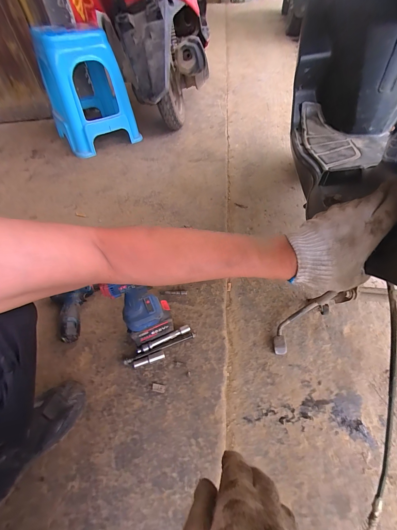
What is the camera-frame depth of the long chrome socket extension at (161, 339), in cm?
62.7
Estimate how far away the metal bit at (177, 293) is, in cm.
71.5
